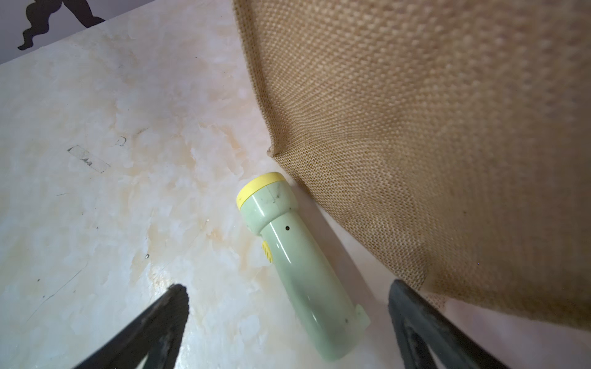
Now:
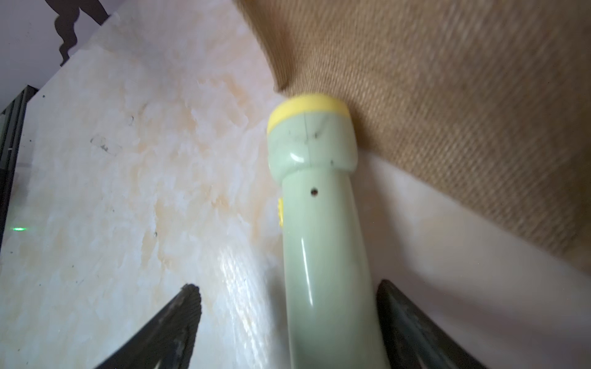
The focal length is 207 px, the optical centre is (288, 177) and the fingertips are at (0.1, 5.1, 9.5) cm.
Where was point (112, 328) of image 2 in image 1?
[92, 343]
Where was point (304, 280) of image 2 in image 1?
[286, 294]
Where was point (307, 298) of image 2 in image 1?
[292, 308]
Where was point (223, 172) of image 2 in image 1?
[219, 210]
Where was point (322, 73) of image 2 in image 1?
[306, 160]
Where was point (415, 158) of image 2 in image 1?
[355, 227]
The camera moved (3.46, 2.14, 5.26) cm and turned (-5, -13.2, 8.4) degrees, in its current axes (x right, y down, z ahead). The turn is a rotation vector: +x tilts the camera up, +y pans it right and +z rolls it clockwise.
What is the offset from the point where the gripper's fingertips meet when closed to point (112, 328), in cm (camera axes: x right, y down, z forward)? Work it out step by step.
In image 1: (92, 343)
Lens distortion: small
Without the rotation = (92, 343) rotated by (5, 13.2, -8.4) degrees = (194, 312)
Parallax in x = 194 - 112 = 82 px
Pixels from centre = 194 - 288 = -94 px
Depth = (focal length * move right - pixels from centre * move ahead) / parallax = (207 * 3.46 - (-94) * 5.26) / 82 = (716.22 - (-494.44)) / 82 = 1210.66 / 82 = 14.8 cm
Right of the camera: about -12.5 cm
Down from the camera: about 10.1 cm
Offset = (right, down, depth) - fingertips = (-12.5, 10.1, 14.8) - (0.1, 5.1, 9.5) = (-12.6, 5.0, 5.3) cm
Between the fingers? no
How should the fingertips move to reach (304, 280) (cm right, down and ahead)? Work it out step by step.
In image 1: (286, 294)
Lens distortion: small
Without the rotation = (286, 294) rotated by (5, 13.2, -8.4) degrees = (349, 270)
Parallax in x = 349 - 304 = 45 px
Pixels from centre = 349 - 288 = 61 px
Depth = (focal length * move right - pixels from centre * move ahead) / parallax = (207 * 3.46 - 61 * 5.26) / 45 = (716.22 - 320.86) / 45 = 395.36 / 45 = 8.8 cm
Right of the camera: about 0.7 cm
Down from the camera: about 4.1 cm
Offset = (right, down, depth) - fingertips = (0.7, 4.1, 8.8) - (0.1, 5.1, 9.5) = (0.6, -1.0, -0.7) cm
Between the fingers? maybe
